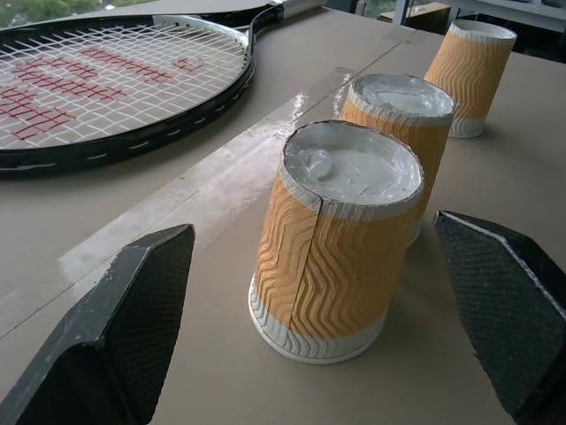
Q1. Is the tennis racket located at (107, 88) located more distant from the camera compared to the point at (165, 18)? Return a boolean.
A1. false

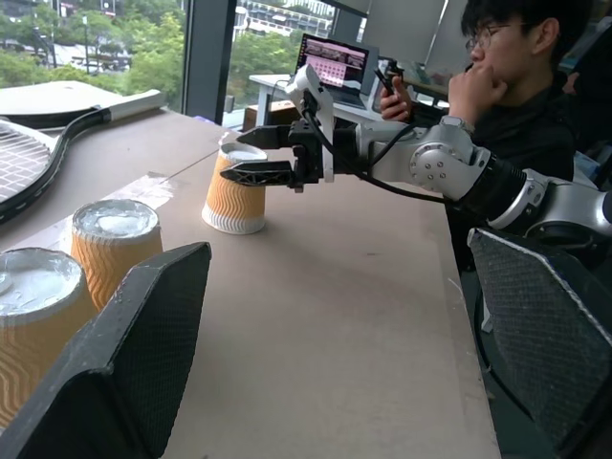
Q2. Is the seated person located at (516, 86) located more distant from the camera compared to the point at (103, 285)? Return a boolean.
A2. true

